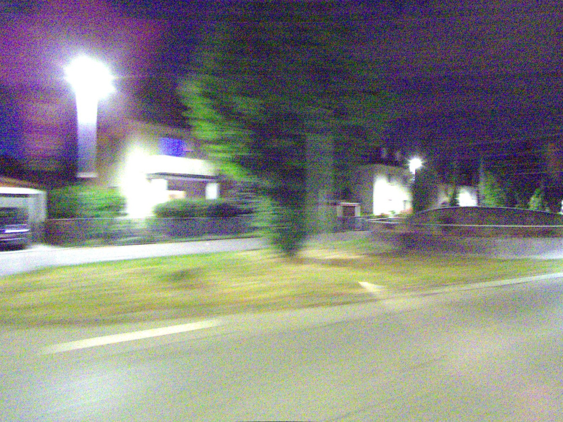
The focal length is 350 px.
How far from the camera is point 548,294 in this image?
5.92m

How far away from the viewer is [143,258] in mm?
8353

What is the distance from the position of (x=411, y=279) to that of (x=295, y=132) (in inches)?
158

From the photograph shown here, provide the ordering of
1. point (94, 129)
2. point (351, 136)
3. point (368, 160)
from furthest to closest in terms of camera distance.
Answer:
point (368, 160) > point (94, 129) > point (351, 136)

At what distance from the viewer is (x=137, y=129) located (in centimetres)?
1848

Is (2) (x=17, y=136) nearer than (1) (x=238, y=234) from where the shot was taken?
Yes

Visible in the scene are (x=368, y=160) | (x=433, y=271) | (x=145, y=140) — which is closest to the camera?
(x=433, y=271)

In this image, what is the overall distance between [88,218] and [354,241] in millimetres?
11176

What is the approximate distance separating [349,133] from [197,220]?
37.8ft

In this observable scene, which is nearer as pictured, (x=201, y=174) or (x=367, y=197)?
(x=201, y=174)

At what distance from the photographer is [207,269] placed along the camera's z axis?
692 centimetres

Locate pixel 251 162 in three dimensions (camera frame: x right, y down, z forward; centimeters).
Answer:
(-81, -125, 937)

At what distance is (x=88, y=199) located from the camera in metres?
15.0

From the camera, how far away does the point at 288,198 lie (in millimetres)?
9295

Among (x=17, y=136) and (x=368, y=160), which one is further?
(x=368, y=160)

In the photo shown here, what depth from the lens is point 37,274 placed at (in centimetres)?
637

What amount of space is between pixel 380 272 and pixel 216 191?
16529mm

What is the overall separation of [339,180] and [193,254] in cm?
440

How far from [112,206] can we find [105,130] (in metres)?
7.66

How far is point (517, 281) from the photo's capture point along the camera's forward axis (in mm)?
6837

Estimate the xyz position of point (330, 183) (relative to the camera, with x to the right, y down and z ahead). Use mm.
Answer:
(1291, -707, 9182)

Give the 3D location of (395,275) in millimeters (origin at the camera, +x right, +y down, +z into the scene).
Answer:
(2171, 1178, 6598)

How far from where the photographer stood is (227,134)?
30.6 feet
